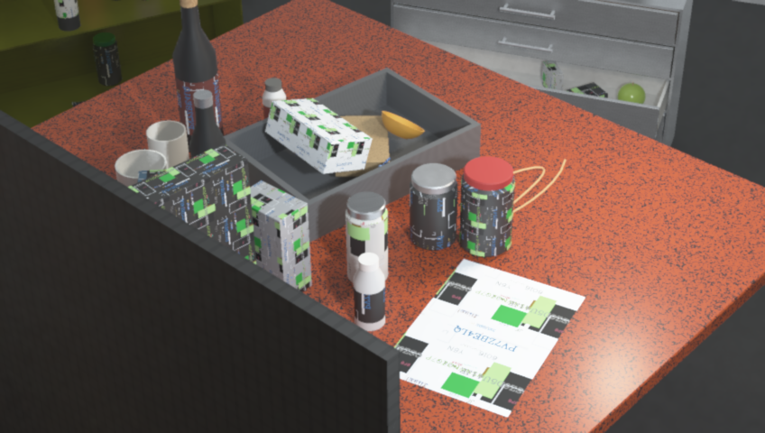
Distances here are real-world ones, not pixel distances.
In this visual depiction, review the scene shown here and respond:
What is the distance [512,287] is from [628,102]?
1395 millimetres

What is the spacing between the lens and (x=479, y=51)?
3.724 meters

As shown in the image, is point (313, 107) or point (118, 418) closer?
point (118, 418)

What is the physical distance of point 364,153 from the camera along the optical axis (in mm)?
2329

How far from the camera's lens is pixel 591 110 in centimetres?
346.2

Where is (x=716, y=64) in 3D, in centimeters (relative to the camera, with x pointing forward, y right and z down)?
(414.8, 101.8, -46.3)

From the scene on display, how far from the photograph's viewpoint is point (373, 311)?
2.047 m

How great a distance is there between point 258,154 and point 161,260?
83.1 cm

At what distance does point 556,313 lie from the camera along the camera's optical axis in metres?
2.097

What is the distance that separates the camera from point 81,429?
2.033 metres

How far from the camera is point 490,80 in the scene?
104.86 inches

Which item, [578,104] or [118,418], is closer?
[118,418]

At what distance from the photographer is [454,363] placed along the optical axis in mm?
2007

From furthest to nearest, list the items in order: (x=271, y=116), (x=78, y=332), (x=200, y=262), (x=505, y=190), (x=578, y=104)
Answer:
(x=578, y=104)
(x=271, y=116)
(x=505, y=190)
(x=78, y=332)
(x=200, y=262)

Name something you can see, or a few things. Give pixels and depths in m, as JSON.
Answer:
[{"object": "bottle", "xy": [195, 68], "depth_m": 2.358}]

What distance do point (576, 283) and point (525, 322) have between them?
0.128 metres

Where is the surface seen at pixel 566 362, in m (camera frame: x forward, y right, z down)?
(2.008, 0.272, 0.215)

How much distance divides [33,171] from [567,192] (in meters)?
0.979
